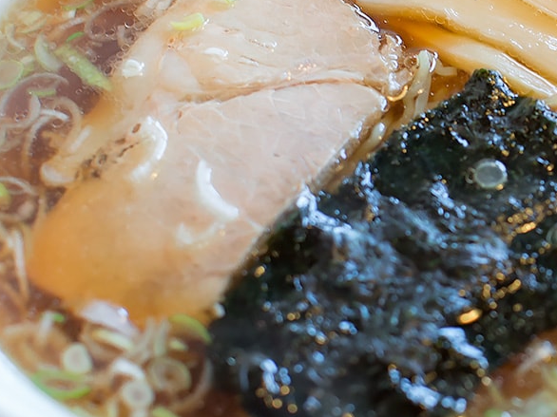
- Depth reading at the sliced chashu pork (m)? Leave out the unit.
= 0.257
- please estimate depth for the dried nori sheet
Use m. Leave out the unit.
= 0.232
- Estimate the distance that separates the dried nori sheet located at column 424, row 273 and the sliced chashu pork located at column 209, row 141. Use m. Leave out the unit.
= 0.054
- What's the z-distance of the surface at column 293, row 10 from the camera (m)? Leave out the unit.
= 0.283
